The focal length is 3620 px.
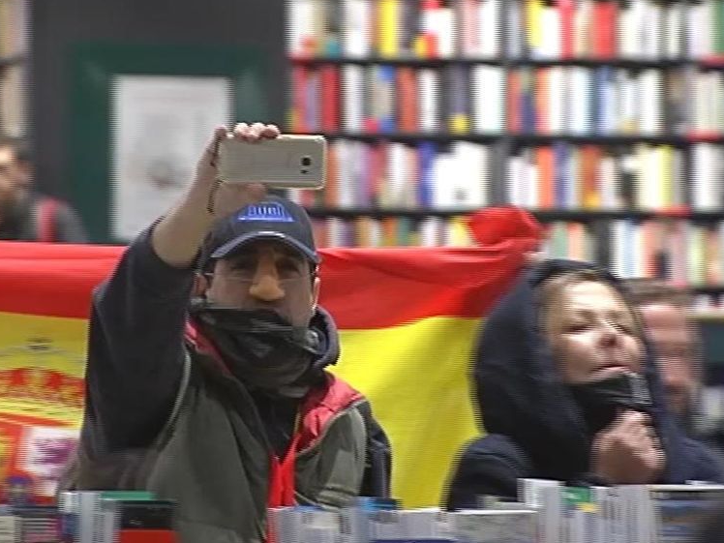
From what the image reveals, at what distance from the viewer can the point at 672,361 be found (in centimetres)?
655

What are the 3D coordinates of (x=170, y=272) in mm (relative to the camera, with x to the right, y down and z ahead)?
(-219, 1, 4139)

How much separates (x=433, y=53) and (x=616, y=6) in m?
0.81

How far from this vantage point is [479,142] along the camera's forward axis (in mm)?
14824

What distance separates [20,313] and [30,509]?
73.0 inches

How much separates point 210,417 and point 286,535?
56 cm

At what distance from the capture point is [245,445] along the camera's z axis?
430 cm

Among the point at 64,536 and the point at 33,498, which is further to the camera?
the point at 33,498

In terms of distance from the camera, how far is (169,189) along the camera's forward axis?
37.6ft

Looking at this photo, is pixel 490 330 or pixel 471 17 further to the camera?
pixel 471 17

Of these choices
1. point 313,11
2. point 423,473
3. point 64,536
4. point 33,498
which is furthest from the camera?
point 313,11

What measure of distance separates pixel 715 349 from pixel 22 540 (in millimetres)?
10278

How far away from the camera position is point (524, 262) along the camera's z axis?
5.87 meters

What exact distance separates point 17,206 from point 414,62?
595cm

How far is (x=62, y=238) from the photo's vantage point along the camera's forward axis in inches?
346

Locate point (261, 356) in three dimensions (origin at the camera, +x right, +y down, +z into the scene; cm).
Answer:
(-12, 10, 437)

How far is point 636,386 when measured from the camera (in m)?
4.61

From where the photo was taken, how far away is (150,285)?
4.14m

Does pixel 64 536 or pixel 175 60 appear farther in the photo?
pixel 175 60

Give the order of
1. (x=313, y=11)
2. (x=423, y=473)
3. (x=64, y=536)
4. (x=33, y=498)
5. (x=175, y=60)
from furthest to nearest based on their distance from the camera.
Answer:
1. (x=313, y=11)
2. (x=175, y=60)
3. (x=423, y=473)
4. (x=33, y=498)
5. (x=64, y=536)

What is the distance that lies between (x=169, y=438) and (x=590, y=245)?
10786 millimetres

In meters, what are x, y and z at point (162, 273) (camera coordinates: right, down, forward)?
(-0.23, 0.00, 4.13)

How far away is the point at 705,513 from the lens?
2.15 metres
